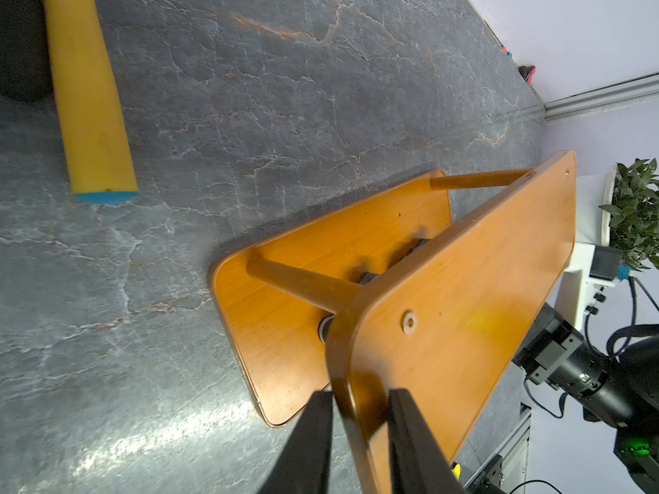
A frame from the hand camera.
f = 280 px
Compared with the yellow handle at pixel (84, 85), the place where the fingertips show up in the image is lower.
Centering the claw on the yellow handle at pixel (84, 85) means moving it 12 cm to the left and 9 cm up.
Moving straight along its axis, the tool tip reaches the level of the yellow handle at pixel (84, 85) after 8 cm.
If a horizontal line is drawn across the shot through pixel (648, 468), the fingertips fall above it.
